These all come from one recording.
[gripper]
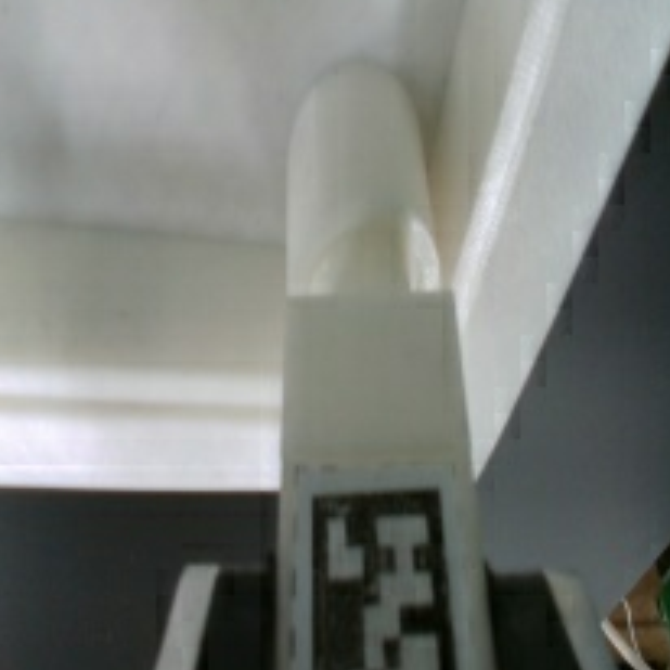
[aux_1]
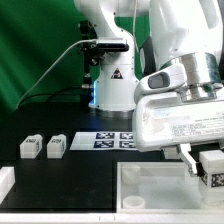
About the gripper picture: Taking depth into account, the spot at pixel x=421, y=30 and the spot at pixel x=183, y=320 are 6.8 cm apart.
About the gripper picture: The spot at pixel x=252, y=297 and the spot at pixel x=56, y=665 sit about 20.6 cm from each other.
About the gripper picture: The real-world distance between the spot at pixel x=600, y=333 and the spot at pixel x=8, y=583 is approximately 24.1 cm.
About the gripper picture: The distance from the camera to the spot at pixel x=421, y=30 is 11.3 cm.
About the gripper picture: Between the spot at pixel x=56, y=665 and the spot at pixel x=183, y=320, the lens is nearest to the spot at pixel x=183, y=320.
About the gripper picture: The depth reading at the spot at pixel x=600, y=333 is 17.1 cm.
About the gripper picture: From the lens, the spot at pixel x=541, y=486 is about 21.8 cm away.
